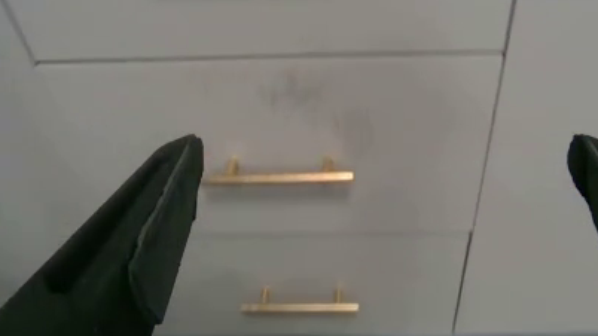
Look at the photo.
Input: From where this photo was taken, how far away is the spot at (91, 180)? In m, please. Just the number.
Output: 0.538
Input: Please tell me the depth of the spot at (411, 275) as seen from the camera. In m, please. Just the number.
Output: 0.618
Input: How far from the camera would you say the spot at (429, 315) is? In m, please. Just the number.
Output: 0.687
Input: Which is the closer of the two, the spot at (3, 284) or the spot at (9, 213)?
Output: spot at (9, 213)
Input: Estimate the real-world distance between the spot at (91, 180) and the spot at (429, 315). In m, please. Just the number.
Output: 0.477
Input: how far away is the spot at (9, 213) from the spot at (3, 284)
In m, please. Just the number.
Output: 0.177
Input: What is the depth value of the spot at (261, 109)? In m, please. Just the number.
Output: 0.449
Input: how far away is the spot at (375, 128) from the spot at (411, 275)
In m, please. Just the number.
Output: 0.253
